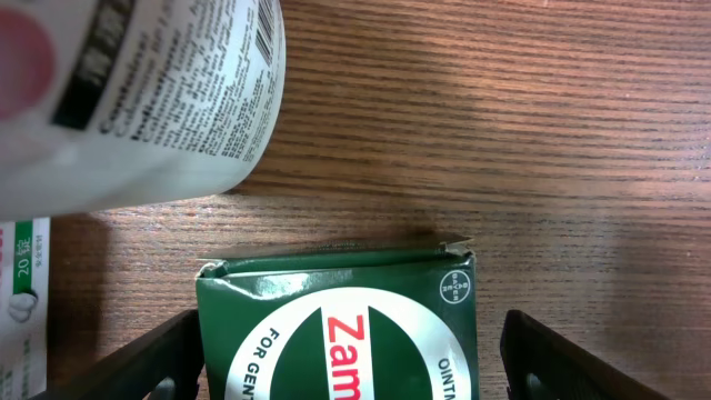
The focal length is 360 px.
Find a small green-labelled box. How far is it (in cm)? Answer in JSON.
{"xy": [339, 318], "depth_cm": 7.7}
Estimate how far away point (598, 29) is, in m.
0.107
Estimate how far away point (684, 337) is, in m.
0.114
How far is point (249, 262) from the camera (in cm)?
8.0
